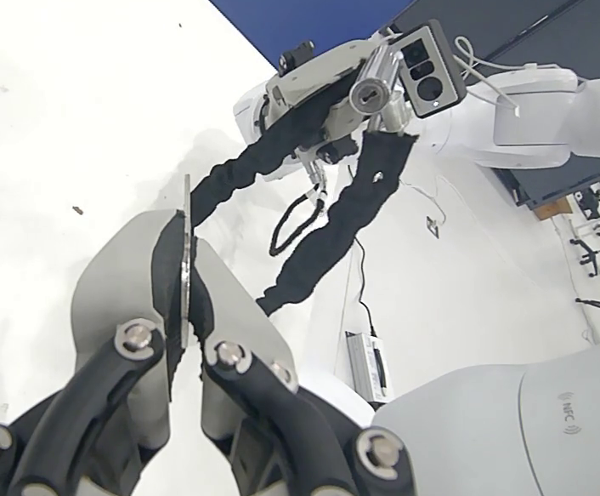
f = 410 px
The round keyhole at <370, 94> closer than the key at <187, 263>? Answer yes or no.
No
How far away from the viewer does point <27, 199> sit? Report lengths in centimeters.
29.3cm
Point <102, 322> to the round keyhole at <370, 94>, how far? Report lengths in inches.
6.8in
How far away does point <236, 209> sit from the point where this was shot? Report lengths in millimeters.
498mm
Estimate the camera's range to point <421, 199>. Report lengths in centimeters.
297.1cm
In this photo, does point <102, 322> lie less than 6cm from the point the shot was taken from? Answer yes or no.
No
